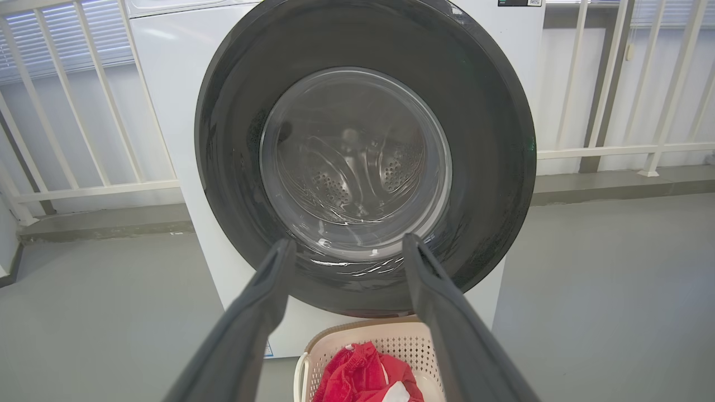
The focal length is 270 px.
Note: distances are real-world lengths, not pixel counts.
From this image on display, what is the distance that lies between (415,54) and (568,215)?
1.21m

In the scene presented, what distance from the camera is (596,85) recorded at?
4.032 ft

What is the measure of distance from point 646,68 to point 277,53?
5.435 ft

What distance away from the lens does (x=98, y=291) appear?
91.2 cm

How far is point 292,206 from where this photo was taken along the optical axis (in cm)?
49.0

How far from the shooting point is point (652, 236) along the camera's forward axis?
0.95 m

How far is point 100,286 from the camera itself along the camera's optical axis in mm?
939

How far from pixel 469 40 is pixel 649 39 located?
1530mm

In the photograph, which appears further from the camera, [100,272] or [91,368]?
[100,272]

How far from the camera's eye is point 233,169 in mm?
421

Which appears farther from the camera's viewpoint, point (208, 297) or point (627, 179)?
point (627, 179)

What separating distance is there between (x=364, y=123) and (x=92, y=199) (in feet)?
5.57

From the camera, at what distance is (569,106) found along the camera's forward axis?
4.000 feet

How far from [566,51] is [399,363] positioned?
4.686ft

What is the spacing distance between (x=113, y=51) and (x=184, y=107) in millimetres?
1099

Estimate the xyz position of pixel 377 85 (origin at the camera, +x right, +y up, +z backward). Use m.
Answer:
(0.029, 0.155, -0.384)

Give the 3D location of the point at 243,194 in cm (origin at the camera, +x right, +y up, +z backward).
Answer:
(-18.4, 0.1, -44.0)

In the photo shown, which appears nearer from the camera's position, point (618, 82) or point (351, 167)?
point (351, 167)

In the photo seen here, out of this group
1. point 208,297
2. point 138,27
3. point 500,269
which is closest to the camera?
point 138,27

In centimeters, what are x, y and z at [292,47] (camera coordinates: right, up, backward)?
(-8.5, 19.3, -35.3)

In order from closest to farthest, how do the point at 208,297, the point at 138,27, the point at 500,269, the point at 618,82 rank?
1. the point at 138,27
2. the point at 500,269
3. the point at 208,297
4. the point at 618,82

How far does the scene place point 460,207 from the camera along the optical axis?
40.6cm

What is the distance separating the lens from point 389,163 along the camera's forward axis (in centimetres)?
46.7
